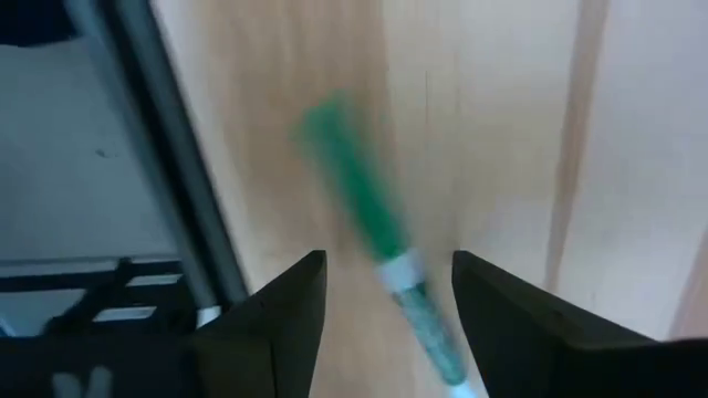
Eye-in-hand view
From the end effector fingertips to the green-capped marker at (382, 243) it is 0.3 in.
